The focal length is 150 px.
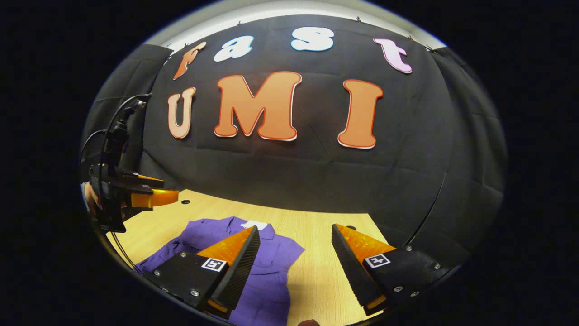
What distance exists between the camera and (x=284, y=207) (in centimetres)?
69.3

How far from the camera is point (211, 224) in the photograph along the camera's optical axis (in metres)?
0.48

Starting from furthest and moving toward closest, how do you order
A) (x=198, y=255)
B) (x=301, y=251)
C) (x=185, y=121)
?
(x=185, y=121) > (x=301, y=251) > (x=198, y=255)

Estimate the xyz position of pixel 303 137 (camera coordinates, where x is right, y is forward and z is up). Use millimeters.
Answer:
(47, 528, 124)

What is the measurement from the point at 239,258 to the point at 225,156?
0.60 meters

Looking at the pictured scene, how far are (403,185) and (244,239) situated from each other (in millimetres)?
723

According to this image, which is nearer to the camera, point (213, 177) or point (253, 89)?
point (253, 89)

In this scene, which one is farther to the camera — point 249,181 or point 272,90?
point 249,181

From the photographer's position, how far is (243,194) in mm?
693

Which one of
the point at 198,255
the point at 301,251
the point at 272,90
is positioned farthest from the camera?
the point at 272,90

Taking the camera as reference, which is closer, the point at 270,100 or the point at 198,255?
the point at 198,255

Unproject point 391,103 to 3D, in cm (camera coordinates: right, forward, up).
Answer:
(39.8, 42.5, 28.4)

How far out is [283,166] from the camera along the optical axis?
59.4 centimetres

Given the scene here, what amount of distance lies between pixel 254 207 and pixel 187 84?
0.82 m

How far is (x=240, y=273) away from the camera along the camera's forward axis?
2.89 inches

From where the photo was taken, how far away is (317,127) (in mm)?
505

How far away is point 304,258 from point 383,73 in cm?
83.9

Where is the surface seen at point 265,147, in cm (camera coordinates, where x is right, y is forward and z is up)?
(-9.8, 56.6, 8.6)

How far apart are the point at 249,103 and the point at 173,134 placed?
1.650 feet

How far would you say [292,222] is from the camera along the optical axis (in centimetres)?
59.1

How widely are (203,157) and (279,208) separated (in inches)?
18.84

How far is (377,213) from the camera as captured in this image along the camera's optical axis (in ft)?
2.06

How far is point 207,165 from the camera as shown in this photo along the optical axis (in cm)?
64.1
